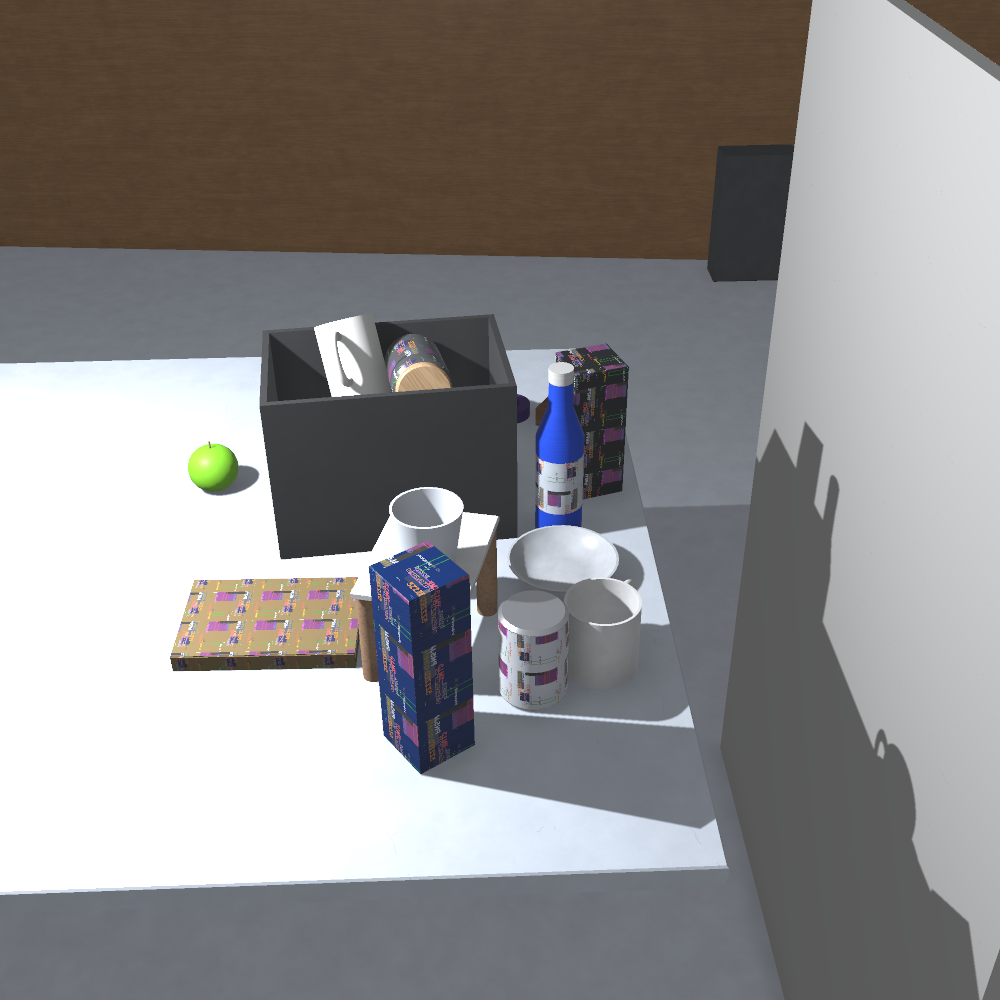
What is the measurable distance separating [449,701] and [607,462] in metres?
0.518

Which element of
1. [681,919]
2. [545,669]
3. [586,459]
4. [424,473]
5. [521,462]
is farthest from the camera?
[681,919]

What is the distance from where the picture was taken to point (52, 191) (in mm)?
4731

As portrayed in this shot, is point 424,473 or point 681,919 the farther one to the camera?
point 681,919

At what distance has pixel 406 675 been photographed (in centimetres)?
116.4

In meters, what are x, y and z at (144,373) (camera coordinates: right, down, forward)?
(-0.567, -0.202, 1.947)

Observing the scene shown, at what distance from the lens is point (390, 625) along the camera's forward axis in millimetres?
1153

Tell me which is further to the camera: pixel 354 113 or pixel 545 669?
pixel 354 113

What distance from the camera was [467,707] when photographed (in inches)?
48.06

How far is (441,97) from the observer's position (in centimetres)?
441.6

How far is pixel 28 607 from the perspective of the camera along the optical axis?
1.454m

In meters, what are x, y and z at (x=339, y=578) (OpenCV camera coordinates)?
(-0.192, 0.094, 1.460)

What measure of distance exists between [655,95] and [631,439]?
1.494 metres

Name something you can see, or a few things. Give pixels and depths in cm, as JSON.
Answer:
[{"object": "box", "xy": [424, 654], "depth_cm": 114.5}, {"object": "jar", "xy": [416, 365], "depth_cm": 145.6}]

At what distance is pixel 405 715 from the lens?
1.201 meters

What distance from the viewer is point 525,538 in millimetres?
1519

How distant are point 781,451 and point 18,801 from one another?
1.262m

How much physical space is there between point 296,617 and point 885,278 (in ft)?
2.634
